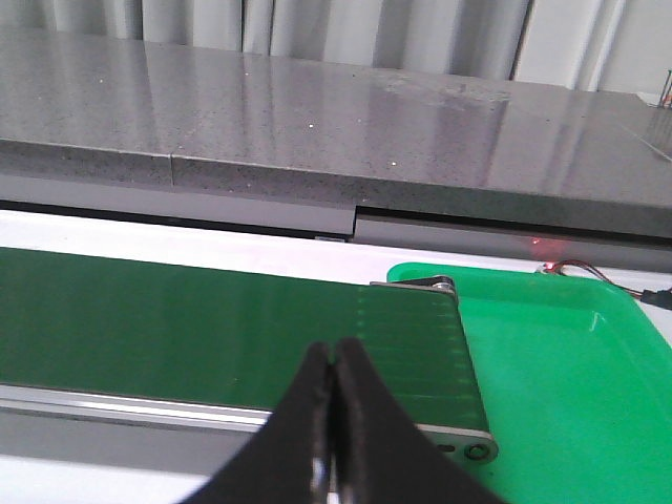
Prompt: Is the spot at pixel <256, 214> more in the foreground than the spot at pixel <471, 396>?
Response: Nope.

Prompt: Is the spot at pixel <21, 335> more in the foreground than the spot at pixel <30, 177>?
Response: Yep.

Prompt: Is the spot at pixel <445, 474> more in the foreground than the spot at pixel <196, 217>?
Response: Yep.

Prompt: I want to know how far the spot at pixel <289, 61> is from the camera.
Response: 1.102 meters.

Prompt: Based on this photo, what's the distance between the spot at pixel <471, 396> and the spot at pixel <21, 335>?
Response: 0.316 meters.

